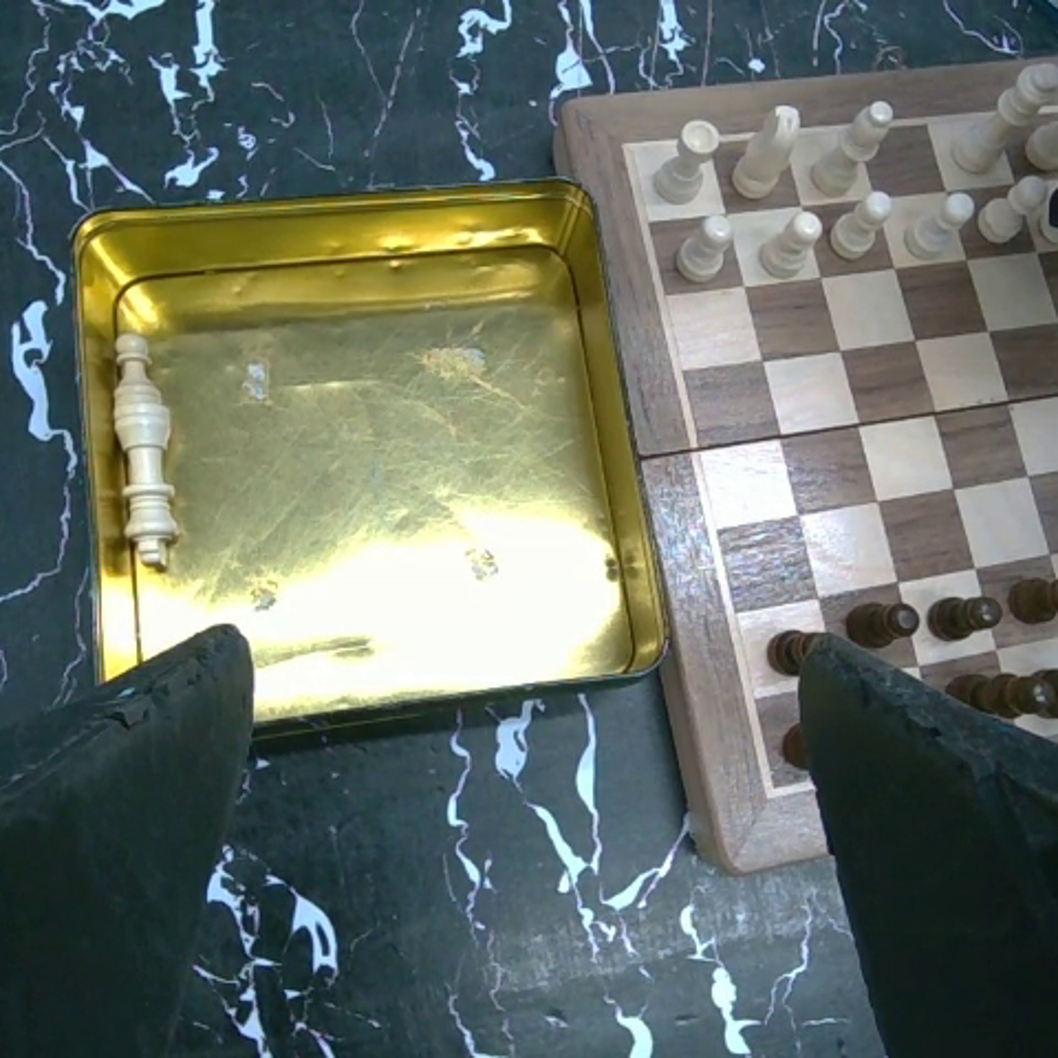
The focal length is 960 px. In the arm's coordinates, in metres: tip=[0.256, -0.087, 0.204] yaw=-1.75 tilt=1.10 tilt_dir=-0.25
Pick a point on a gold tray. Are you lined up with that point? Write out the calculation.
Gold tray: pixel (408, 508)
Where the gripper would land, going straight down: (461, 701)
Offset right in the picture ≈ -0.019 m
Offset up in the picture ≈ 0.070 m
Picture right, in the arm's axes = (cos(yaw), sin(yaw)) = (cos(-1.75), sin(-1.75)) = (-0.178, -0.984)
Picture up, in the arm's axes = (-sin(yaw), cos(yaw)) = (0.984, -0.178)
Move = offset right × picture right + offset up × picture up = -0.019 × (-0.178, -0.984) + 0.070 × (0.984, -0.178) = (0.072, 0.006) m
Goal = tip + move = (0.256, -0.087) + (0.072, 0.006) = (0.328, -0.081) m
Distance to move = √(0.072² + 0.006²) = 0.072 m
Lined up (within 0.02 m)? 0.072 ≥ 0.02, so no
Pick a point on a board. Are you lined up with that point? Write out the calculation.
Board: pixel (986, 417)
Where the gripper would land, going straight down: (461, 701)
Offset right in the picture ≈ 0.192 m
Offset up in the picture ≈ 0.106 m
Picture right, in the arm's axes = (cos(yaw), sin(yaw)) = (cos(-1.75), sin(-1.75)) = (-0.178, -0.984)
Picture up, in the arm's axes = (-sin(yaw), cos(yaw)) = (0.984, -0.178)
Move = offset right × picture right + offset up × picture up = 0.192 × (-0.178, -0.984) + 0.106 × (0.984, -0.178) = (0.070, -0.208) m
Goal = tip + move = (0.256, -0.087) + (0.070, -0.208) = (0.326, -0.295) m
Distance to move = √(0.070² + (-0.208)²) = 0.219 m
Lined up (within 0.02 m)? 0.219 ≥ 0.02, so no
